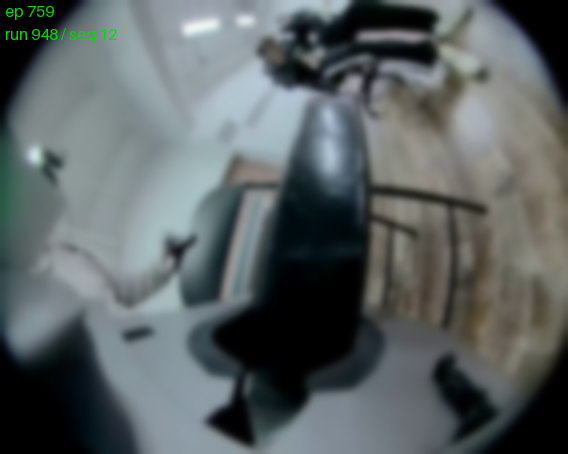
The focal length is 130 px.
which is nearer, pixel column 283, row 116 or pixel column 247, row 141 pixel column 247, row 141
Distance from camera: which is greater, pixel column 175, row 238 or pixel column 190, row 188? pixel column 190, row 188
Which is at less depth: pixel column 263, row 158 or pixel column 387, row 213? pixel column 387, row 213
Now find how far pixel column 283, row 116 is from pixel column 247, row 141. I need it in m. around 1.06 meters
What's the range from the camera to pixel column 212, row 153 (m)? around 1.58 meters
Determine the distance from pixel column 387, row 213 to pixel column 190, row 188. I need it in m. around 1.96 meters
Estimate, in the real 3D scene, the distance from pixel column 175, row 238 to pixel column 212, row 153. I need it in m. around 1.72 meters
